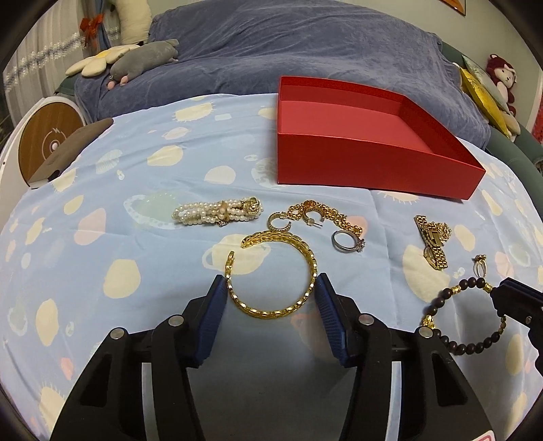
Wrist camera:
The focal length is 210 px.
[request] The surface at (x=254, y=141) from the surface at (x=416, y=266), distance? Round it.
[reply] 21 cm
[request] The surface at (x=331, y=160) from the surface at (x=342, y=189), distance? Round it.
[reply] 3 cm
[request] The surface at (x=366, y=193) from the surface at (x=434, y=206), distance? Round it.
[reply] 8 cm
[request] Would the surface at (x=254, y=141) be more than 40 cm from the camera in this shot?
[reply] no
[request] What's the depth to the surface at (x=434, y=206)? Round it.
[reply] 17 cm
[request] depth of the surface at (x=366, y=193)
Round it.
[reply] 18 cm
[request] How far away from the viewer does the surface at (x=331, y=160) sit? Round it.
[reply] 16 cm
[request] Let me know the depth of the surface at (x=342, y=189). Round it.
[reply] 18 cm
